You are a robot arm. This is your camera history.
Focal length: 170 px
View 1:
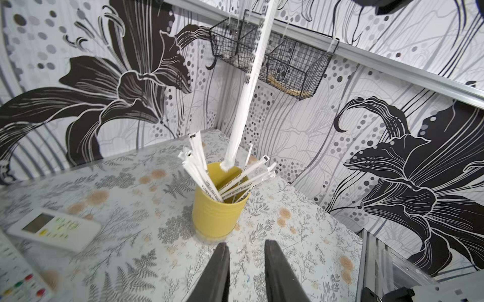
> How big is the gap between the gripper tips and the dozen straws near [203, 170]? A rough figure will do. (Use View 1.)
0.23 m
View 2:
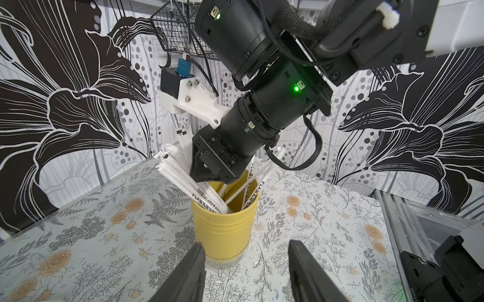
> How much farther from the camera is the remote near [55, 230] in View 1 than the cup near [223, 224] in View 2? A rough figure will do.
0.08 m
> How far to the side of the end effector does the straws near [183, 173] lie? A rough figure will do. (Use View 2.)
left 0.08 m
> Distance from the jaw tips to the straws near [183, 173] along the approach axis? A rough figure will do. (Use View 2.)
0.13 m
